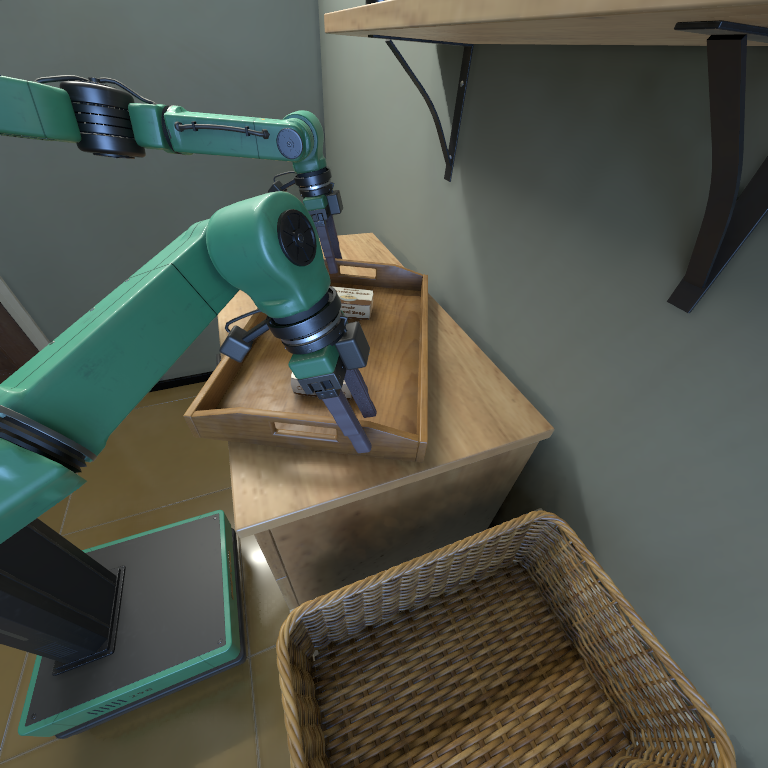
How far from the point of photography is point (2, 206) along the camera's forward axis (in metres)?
1.162

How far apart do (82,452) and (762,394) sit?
518mm

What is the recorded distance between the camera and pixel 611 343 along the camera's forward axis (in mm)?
424

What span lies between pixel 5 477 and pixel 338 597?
29.2cm

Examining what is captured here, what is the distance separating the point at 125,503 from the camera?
1.367 metres

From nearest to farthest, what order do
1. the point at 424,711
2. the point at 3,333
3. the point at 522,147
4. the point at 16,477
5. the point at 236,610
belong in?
1. the point at 16,477
2. the point at 424,711
3. the point at 522,147
4. the point at 236,610
5. the point at 3,333

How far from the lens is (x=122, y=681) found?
80.9 centimetres

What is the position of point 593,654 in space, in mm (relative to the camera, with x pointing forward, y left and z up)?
(415, -251, -324)

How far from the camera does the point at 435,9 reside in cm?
29.6

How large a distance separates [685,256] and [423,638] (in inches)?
20.31

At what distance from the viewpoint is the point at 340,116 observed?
1.149 meters

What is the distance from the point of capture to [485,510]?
682 millimetres

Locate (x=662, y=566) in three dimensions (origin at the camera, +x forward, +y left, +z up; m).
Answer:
(0.424, -0.341, -0.224)

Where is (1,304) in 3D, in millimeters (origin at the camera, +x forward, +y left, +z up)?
(1341, 1482, 308)

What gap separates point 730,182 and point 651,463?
11.65 inches

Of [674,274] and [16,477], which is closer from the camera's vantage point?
[16,477]

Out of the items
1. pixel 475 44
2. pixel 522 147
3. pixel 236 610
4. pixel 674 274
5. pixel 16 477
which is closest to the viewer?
pixel 16 477

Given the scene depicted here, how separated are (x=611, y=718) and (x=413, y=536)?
1.081ft

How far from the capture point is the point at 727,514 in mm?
347

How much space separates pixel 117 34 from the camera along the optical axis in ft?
3.323

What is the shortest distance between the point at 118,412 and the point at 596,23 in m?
0.381

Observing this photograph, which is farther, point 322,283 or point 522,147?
point 522,147

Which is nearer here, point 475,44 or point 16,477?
point 16,477
